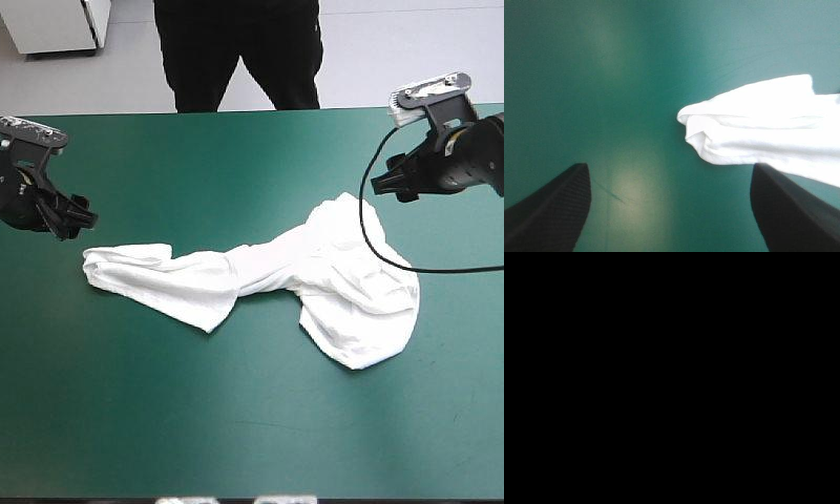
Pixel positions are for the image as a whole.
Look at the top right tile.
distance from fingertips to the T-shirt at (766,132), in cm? About 19.6 cm.
